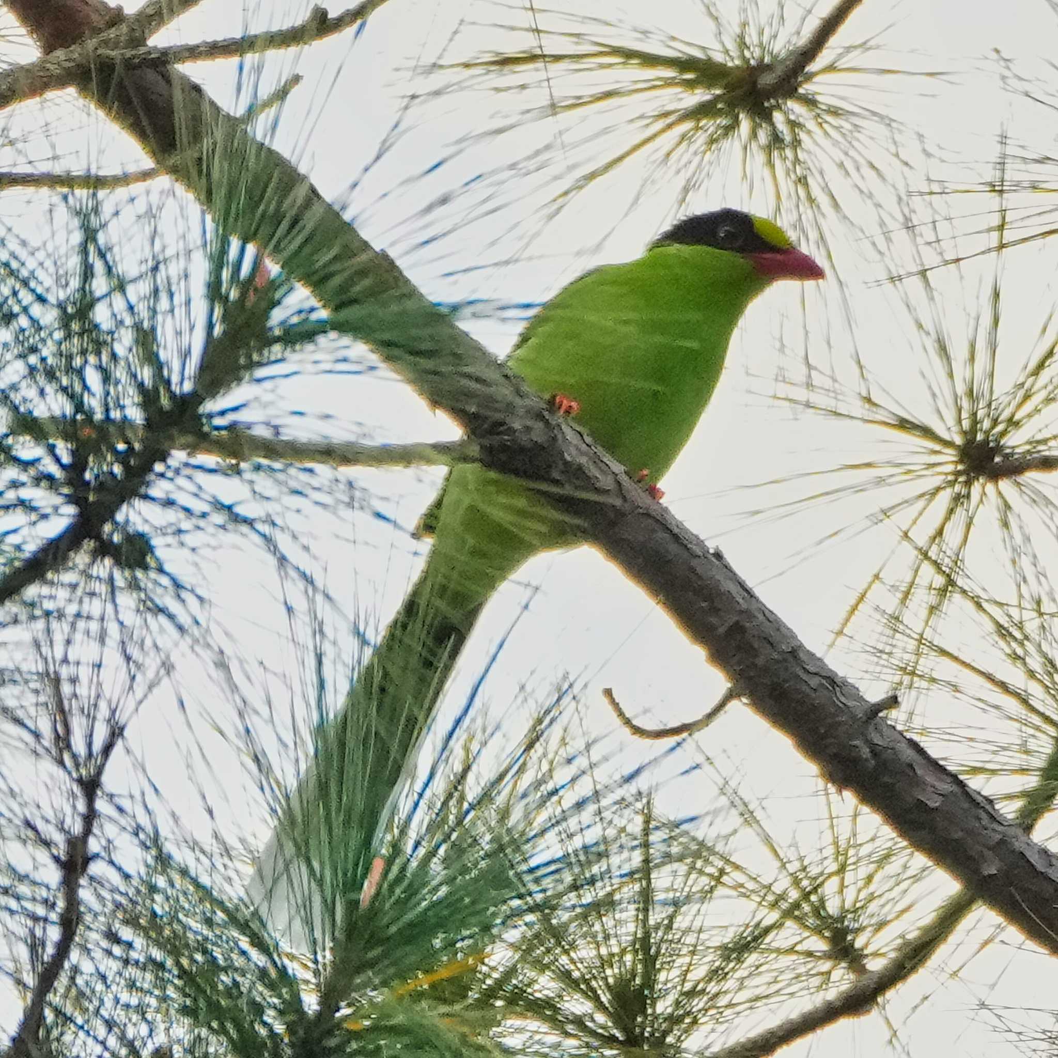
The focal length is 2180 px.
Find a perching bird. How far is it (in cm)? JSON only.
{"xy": [500, 522], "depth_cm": 75.7}
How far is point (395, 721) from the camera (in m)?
0.57
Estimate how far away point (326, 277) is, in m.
0.52
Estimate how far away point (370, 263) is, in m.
0.52
